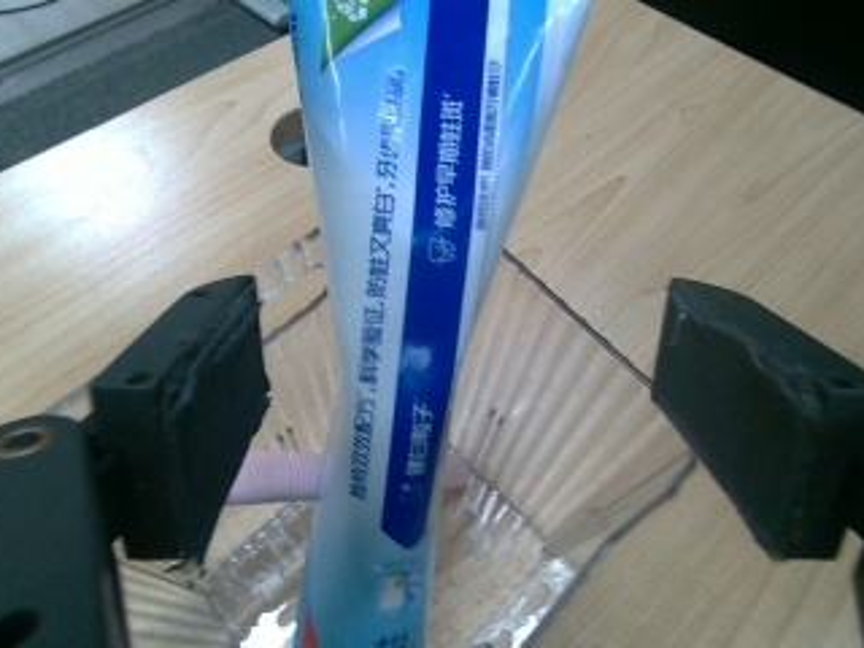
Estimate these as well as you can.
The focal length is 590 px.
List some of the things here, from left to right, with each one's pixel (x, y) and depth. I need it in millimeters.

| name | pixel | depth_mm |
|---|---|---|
| blue toothpaste tube | [427, 120] | 102 |
| clear plastic container | [562, 449] | 165 |

